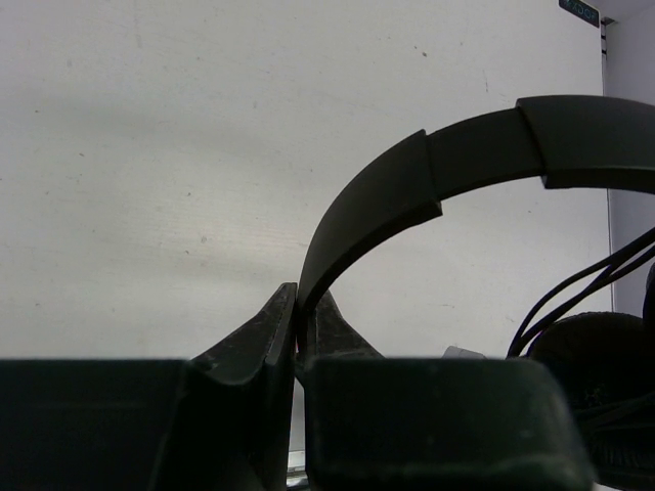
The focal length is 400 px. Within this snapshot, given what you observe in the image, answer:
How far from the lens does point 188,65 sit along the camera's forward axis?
0.393 m

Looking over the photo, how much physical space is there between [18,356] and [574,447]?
1.286 feet

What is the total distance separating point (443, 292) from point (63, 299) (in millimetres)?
405

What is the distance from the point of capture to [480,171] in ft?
0.258

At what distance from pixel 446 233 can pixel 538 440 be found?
505 mm

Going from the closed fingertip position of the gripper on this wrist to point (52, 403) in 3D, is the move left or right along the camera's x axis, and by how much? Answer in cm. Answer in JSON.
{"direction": "left", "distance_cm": 1.6}

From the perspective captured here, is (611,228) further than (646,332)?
Yes

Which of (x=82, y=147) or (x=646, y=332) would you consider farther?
(x=82, y=147)

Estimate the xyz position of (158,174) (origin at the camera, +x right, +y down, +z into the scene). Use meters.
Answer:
(-0.150, -0.070, 0.372)

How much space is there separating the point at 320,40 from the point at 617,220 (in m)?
0.613

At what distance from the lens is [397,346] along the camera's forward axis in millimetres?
465

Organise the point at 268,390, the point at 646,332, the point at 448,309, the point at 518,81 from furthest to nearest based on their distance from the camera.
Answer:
the point at 518,81 > the point at 448,309 > the point at 646,332 > the point at 268,390

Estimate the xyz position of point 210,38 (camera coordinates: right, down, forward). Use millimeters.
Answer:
(-111, -214, 405)

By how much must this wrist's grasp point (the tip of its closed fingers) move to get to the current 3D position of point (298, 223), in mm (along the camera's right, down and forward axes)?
(-17, -44, 278)

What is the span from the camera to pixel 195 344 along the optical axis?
37.3cm

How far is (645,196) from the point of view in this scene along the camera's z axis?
67.5 centimetres

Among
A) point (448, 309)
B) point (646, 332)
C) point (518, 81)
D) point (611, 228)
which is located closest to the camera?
point (646, 332)

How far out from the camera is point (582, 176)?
0.070 metres

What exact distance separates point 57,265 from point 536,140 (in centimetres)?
36.7

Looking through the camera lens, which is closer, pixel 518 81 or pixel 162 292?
pixel 162 292

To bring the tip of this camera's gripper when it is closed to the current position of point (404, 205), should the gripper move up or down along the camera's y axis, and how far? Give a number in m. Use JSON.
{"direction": "up", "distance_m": 0.026}

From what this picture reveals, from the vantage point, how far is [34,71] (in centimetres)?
33.8

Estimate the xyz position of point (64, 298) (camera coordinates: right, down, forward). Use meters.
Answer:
(-0.213, 0.041, 0.333)

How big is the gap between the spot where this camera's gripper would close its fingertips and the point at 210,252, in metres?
0.257

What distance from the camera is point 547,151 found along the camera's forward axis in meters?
0.073

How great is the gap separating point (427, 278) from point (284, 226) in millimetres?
193

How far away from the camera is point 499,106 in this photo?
57.6 cm
